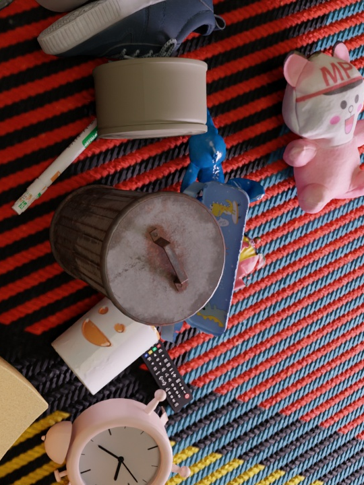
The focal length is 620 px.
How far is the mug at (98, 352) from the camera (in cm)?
74.2
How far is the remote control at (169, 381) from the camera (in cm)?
81.7
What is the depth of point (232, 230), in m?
0.72
